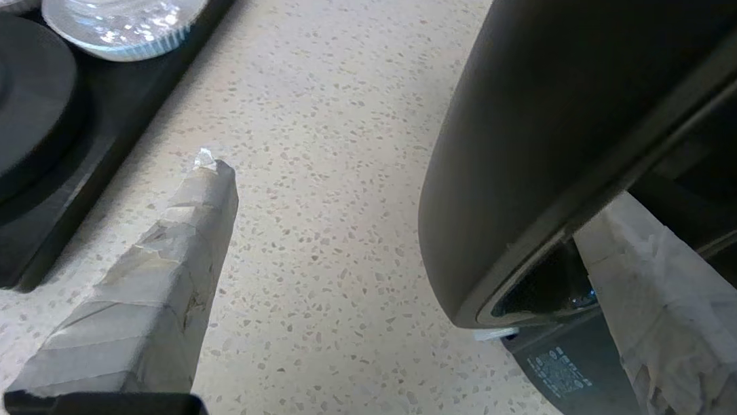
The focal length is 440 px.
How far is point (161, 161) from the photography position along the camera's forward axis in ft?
0.78

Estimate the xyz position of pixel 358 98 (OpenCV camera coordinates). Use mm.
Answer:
(-6, -66, 262)

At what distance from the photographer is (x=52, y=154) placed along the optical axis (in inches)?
8.81

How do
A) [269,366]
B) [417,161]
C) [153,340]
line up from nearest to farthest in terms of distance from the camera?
[153,340] < [269,366] < [417,161]

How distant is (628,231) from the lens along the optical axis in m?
0.09

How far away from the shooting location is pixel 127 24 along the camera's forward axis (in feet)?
0.83

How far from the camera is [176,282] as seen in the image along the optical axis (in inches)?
3.04

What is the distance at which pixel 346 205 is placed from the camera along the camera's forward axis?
0.735ft

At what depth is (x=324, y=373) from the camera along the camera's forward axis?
0.18 meters

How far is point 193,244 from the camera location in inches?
3.33

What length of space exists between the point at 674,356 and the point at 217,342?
0.548 ft

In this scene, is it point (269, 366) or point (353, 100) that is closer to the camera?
point (269, 366)

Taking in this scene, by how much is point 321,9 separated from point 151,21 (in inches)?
4.31

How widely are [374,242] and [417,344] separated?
52 millimetres

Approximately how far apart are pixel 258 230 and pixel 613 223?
162mm

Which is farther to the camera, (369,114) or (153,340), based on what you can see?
(369,114)

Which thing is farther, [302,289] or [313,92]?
[313,92]

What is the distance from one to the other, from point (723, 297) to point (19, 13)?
36.9 centimetres

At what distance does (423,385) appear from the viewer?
0.602ft

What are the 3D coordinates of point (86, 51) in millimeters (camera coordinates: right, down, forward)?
(-168, -93, 254)

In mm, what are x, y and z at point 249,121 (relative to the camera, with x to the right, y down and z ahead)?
(-70, -50, 252)

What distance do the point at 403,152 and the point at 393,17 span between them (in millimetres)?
114

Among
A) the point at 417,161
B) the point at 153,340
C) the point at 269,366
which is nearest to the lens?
the point at 153,340
